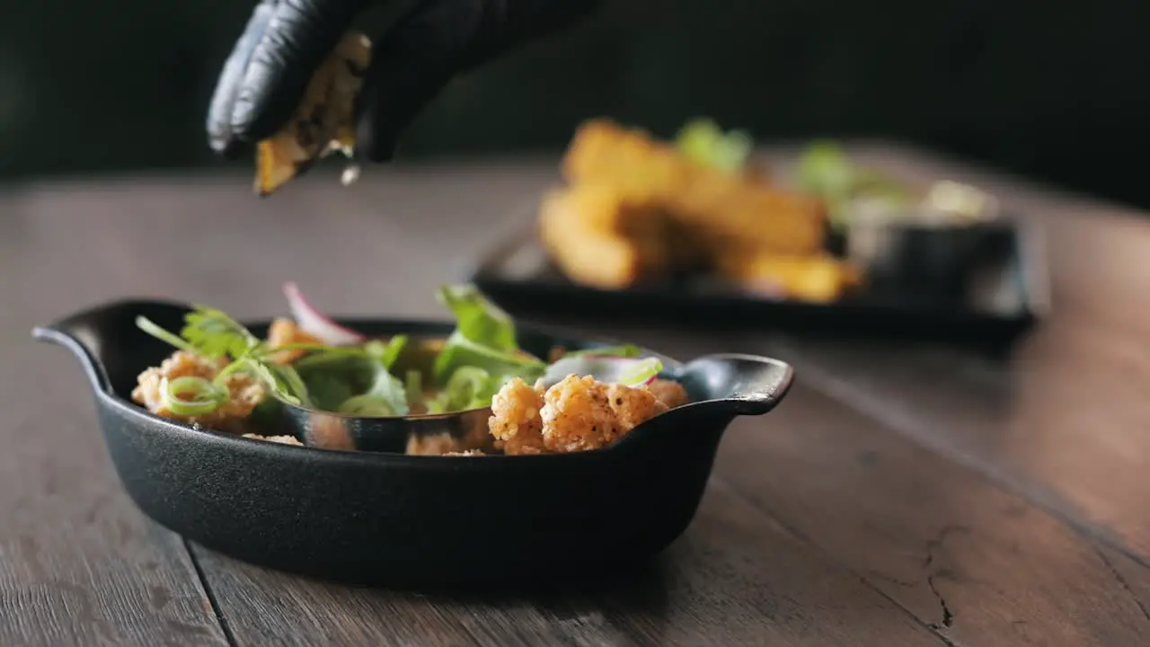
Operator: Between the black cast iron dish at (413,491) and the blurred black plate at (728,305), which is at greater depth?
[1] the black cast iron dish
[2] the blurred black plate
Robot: 2
